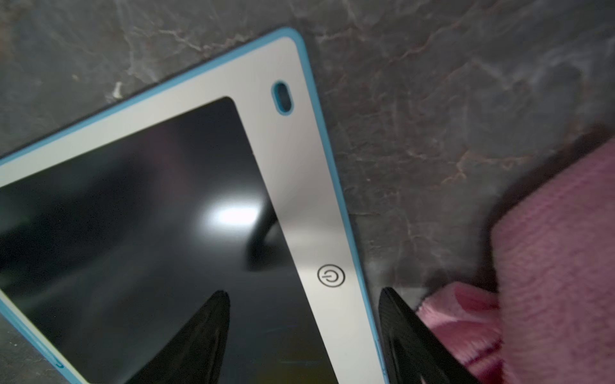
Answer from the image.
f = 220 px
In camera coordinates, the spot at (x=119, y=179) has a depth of 10 cm.
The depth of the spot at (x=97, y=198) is 11 cm.
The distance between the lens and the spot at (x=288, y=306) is 12 cm.
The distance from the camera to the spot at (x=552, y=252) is 7 cm.
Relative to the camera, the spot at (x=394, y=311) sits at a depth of 8 cm.
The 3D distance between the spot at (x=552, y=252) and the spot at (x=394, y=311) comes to 5 cm.
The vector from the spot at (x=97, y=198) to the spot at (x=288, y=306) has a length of 11 cm.
